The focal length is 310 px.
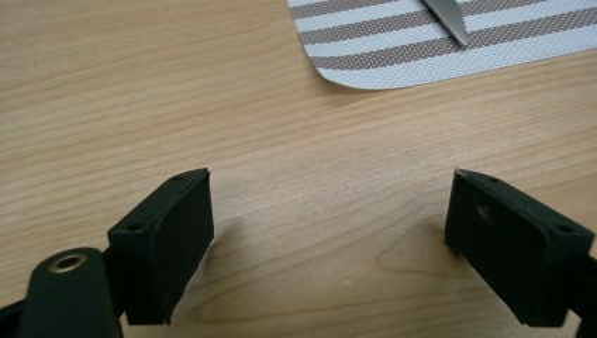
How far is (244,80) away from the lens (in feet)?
0.462

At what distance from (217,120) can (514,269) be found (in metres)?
0.113

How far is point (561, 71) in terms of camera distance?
13.5cm

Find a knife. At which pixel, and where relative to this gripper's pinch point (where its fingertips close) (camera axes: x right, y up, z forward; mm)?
(449, 17), offset (65, 83, 37)

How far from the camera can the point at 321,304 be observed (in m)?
0.095

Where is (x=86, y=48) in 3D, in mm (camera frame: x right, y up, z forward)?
(-111, 63, 158)

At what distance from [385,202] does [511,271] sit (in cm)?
4.7

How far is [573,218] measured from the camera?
0.340ft

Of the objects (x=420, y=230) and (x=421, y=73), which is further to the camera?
(x=421, y=73)

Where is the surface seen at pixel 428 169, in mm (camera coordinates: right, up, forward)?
(49, 0, 115)

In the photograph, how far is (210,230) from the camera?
0.100 meters

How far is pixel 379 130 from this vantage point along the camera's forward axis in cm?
12.4

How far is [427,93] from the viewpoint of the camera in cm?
13.2

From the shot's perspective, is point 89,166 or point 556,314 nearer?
point 556,314

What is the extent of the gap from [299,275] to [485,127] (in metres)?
0.094

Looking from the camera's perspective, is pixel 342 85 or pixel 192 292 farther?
pixel 342 85

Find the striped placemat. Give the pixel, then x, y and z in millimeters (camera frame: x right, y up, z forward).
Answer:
(394, 48), at (46, 58, 146)

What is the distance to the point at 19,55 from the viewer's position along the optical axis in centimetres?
15.8

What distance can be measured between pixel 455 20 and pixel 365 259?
0.417ft
